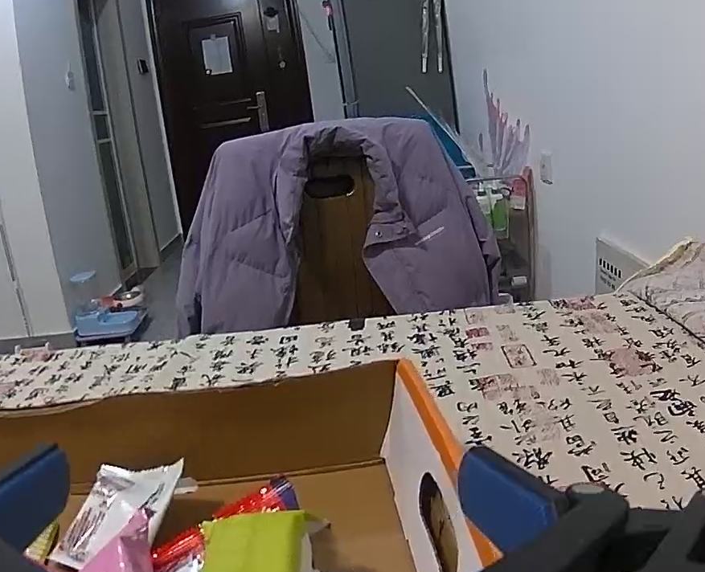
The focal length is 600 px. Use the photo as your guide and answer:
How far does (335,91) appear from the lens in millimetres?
4549

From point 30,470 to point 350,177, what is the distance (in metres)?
1.084

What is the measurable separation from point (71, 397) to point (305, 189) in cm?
74.6

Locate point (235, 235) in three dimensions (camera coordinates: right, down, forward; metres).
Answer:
(-0.219, -0.096, 1.115)

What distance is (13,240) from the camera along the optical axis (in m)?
2.500

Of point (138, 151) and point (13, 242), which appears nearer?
point (13, 242)

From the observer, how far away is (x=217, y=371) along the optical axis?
20.57 inches

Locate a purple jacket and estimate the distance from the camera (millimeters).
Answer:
(256, 227), 1112 millimeters

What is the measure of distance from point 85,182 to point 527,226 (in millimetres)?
2325

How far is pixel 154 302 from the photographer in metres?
3.230

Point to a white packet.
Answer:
[124, 505]

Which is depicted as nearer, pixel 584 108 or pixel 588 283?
pixel 584 108

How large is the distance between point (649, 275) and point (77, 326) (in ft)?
8.553

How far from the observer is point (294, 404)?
13.47 inches

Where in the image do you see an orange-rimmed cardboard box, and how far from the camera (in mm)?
(176, 421), 337 mm

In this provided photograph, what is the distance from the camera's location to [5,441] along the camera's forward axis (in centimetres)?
32.7

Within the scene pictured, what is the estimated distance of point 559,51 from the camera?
151.2 cm

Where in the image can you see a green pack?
(248, 561)

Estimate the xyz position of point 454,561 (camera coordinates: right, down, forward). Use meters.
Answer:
(0.045, 0.113, 0.228)

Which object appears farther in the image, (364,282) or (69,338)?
(69,338)

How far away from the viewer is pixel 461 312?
606 mm
